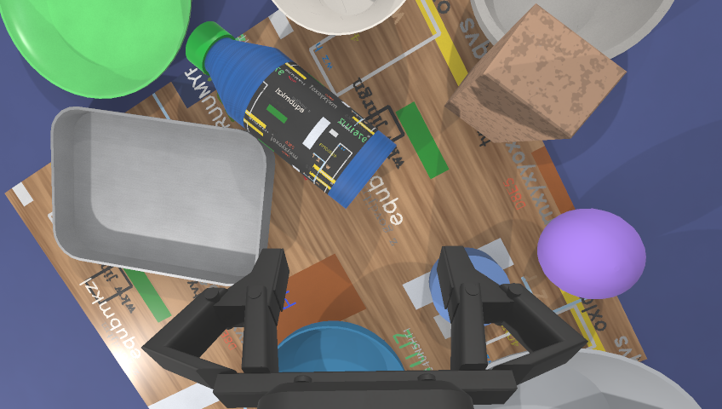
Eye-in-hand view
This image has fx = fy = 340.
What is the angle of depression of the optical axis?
79 deg.
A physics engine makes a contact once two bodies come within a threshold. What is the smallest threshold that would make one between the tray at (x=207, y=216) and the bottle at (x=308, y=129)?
0.004 meters.
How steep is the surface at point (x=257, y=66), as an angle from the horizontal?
26 deg.
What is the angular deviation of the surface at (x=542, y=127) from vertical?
0 deg.
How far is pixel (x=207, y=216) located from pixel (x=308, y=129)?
0.125 meters.
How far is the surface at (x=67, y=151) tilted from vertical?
0 deg.
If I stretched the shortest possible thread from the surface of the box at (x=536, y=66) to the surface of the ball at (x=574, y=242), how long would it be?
0.060 meters.
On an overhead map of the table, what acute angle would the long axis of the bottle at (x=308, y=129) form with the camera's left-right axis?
38 deg.
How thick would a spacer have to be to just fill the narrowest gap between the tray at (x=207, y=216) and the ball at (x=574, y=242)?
0.190 meters.
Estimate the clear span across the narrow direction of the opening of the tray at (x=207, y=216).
0.112 meters.
